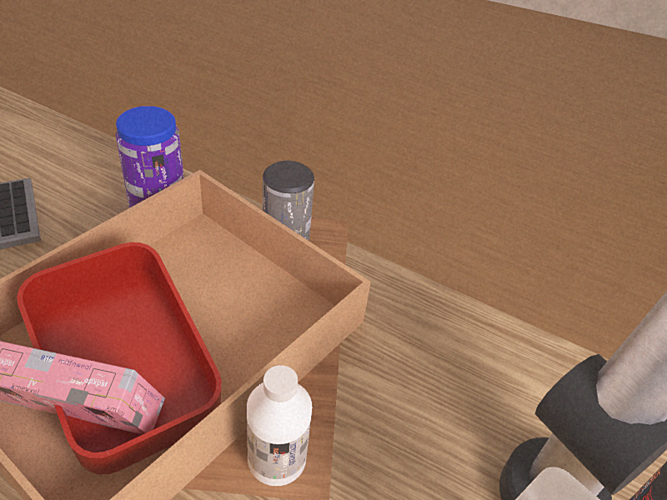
The box at (77, 388) is at a depth of 56.3 cm.
When the bottle at (278, 427) and the bin at (126, 331) are compared by distance to the camera, the closer is the bottle.
Depth comparison of the point at (551, 326) and the jar at (148, 152): the farther is the point at (551, 326).
